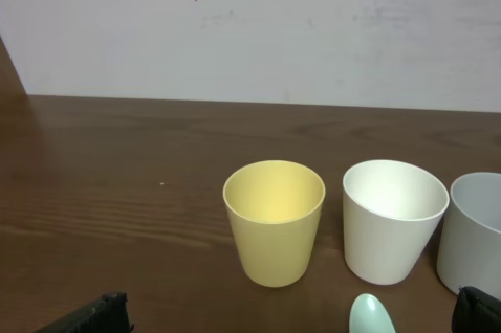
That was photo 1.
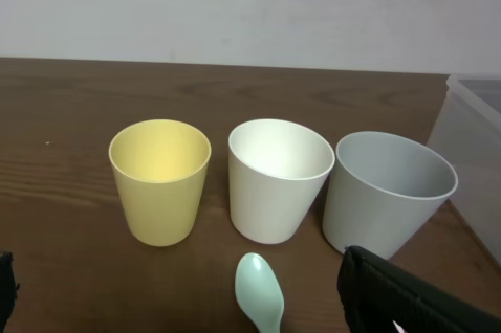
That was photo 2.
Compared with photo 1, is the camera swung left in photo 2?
No
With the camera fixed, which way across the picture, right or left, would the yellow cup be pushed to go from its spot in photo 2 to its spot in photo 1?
Right
